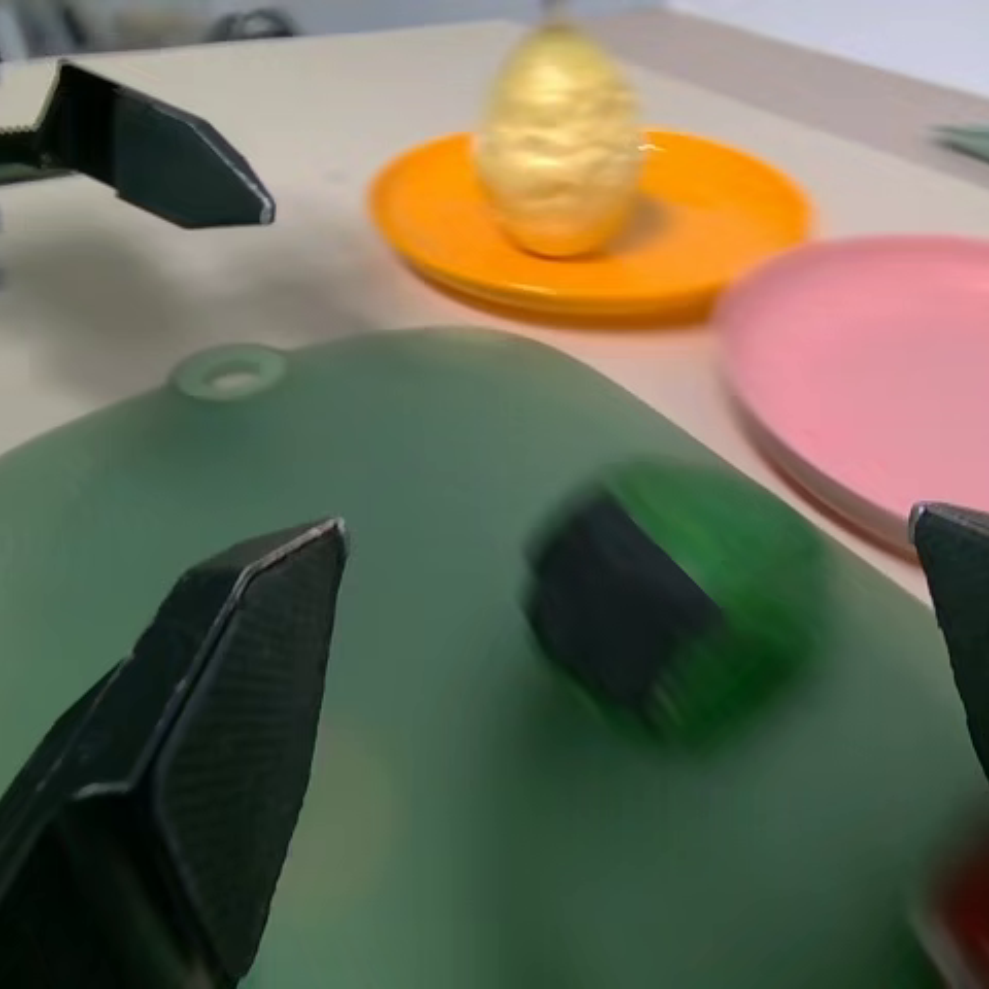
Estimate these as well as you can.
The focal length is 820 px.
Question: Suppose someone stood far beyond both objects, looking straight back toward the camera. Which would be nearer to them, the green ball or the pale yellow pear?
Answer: the pale yellow pear

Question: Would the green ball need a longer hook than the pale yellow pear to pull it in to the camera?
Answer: no

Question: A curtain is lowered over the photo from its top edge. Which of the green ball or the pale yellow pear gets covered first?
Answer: the pale yellow pear

